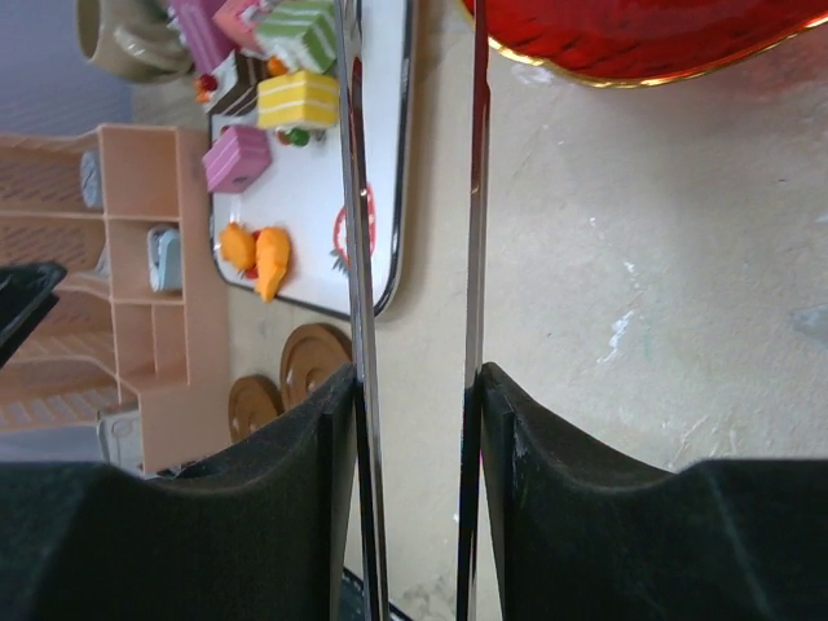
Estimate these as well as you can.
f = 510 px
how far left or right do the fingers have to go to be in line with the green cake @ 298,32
7.6 cm to the left
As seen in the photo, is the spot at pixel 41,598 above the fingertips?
no
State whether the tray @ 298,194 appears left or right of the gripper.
left
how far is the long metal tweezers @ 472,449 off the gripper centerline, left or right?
1.4 cm to the right
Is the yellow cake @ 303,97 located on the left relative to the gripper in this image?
yes
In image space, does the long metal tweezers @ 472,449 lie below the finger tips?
yes
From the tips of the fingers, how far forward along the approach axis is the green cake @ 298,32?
25.3 cm
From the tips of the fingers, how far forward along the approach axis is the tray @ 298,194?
24.5 cm
